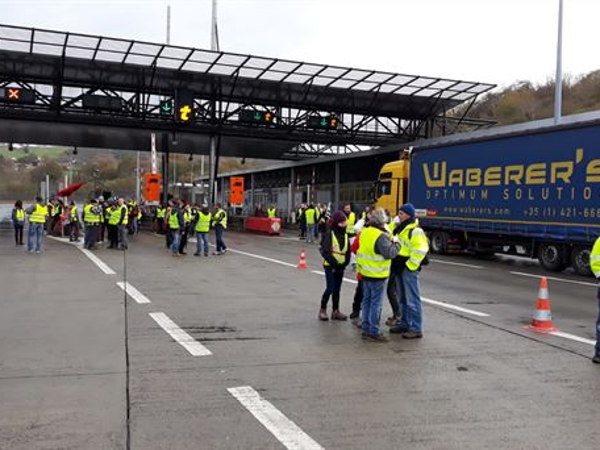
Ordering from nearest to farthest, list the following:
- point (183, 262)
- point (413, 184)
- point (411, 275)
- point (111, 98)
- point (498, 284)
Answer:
point (411, 275), point (498, 284), point (183, 262), point (413, 184), point (111, 98)

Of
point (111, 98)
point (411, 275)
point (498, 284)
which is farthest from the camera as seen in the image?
point (111, 98)

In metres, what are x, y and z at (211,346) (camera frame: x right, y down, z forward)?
(-1.01, 1.39, 7.24)

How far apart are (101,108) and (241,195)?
13.6 metres

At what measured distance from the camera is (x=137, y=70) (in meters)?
30.5

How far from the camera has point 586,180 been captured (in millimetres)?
14976

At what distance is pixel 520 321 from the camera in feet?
29.9

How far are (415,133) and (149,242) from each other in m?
19.4

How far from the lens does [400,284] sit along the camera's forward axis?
8.08 m

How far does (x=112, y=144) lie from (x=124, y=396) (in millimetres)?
36682

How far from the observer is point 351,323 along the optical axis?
29.1ft

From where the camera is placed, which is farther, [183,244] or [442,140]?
[442,140]

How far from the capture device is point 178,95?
99.1ft

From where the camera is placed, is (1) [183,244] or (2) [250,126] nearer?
(1) [183,244]

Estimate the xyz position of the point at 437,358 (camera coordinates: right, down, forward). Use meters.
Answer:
(1.48, 1.44, 6.85)

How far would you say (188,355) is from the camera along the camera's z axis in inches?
268

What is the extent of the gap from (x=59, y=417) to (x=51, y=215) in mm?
26575

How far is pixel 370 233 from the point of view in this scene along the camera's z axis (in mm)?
7699

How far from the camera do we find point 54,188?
35313 millimetres

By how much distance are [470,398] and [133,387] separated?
2936mm

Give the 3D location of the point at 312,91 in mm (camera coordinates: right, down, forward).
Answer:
(673, -7178, 34125)

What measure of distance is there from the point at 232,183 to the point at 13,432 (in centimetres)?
3759
